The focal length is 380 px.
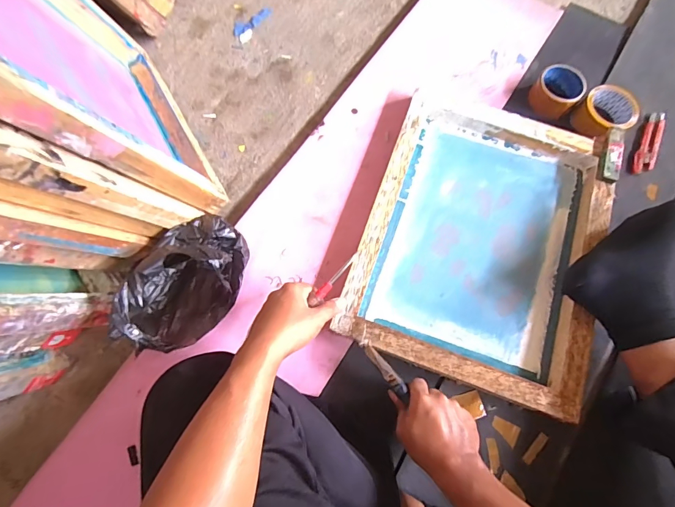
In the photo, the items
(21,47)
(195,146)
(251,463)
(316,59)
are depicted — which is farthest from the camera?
(316,59)

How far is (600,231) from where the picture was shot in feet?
2.026

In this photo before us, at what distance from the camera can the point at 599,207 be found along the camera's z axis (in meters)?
0.629

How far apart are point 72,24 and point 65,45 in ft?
0.299

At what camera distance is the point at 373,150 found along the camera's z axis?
0.682 meters

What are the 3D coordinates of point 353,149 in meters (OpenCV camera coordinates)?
(0.029, -0.187, 0.690)

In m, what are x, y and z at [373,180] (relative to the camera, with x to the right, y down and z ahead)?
(0.062, -0.123, 0.650)

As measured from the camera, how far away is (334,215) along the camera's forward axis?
25.63 inches

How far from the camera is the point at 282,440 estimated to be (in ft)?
1.356

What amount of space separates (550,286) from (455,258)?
157mm

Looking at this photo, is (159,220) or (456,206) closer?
(159,220)

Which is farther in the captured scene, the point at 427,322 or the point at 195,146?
the point at 195,146

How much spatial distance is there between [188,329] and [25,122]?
32.7cm

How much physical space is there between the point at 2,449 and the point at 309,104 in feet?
2.398

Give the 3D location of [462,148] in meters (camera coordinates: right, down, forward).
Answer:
(0.229, -0.192, 0.703)

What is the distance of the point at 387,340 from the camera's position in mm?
564

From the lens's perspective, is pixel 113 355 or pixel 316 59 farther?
pixel 316 59

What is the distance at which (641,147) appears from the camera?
2.304 feet

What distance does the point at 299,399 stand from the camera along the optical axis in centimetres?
47.1

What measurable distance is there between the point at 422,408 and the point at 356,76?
0.601 m

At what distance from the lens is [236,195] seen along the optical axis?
0.686 m

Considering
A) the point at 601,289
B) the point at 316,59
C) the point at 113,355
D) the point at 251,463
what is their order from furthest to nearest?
1. the point at 316,59
2. the point at 113,355
3. the point at 601,289
4. the point at 251,463

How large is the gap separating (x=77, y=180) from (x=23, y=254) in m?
0.130
